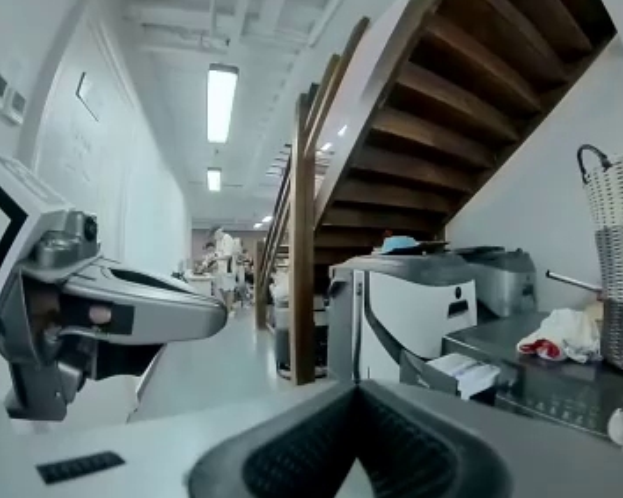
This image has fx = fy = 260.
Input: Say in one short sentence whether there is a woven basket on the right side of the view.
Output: Yes, there is a woven basket on the right.
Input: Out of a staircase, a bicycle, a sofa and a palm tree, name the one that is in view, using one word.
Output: Staircase
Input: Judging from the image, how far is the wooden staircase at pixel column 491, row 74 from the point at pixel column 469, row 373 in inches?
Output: The wooden staircase at pixel column 491, row 74 and the point at pixel column 469, row 373 sit about 59.6 inches from each other.
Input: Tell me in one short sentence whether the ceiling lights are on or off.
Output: The ceiling lights are on.
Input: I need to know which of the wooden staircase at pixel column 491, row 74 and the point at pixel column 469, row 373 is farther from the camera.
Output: For the wooden staircase at pixel column 491, row 74 versus the point at pixel column 469, row 373, the deeper object is the wooden staircase.
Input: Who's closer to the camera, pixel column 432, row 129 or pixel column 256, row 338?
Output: Between pixel column 432, row 129 and pixel column 256, row 338, the one more in the foreground is pixel column 432, row 129.
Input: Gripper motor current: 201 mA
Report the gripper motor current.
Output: 201 mA
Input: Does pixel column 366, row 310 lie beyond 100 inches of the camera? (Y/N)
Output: N
